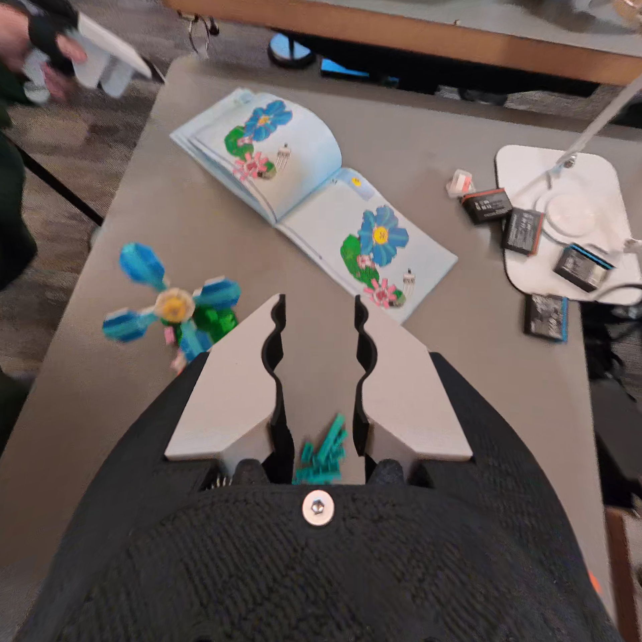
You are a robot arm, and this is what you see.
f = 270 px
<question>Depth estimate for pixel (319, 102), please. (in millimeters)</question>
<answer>387 mm</answer>
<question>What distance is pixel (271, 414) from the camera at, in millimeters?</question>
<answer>72 mm</answer>
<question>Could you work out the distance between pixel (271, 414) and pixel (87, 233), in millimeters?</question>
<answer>1405 mm</answer>
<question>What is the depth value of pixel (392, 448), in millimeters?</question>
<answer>67 mm</answer>
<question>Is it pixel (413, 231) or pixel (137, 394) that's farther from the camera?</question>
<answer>Pixel (413, 231)</answer>
